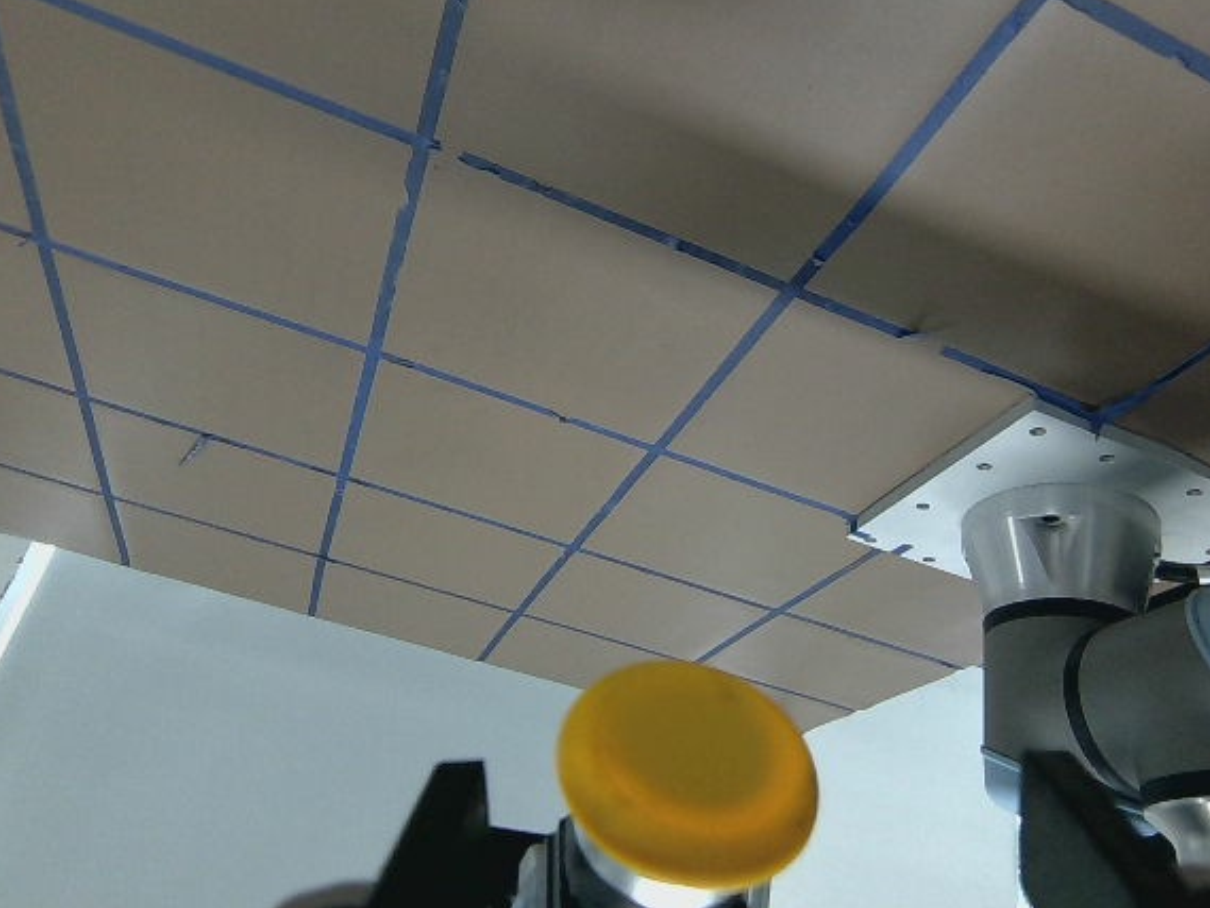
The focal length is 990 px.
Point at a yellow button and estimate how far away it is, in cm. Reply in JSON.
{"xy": [687, 779], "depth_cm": 19.8}
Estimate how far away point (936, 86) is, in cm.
47.4
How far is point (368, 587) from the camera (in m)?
1.189
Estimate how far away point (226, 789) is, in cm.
151.4
